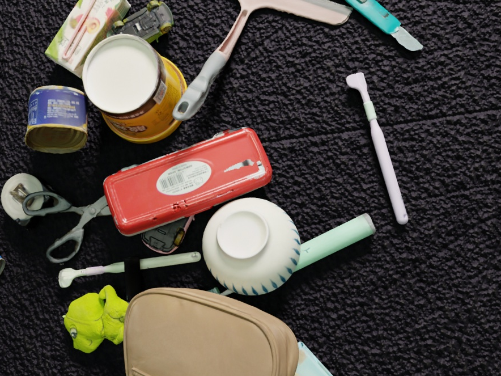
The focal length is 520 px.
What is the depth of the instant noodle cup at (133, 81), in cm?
64.0
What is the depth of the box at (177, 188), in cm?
63.2
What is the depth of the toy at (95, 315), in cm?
66.1
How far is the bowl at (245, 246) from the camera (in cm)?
60.6
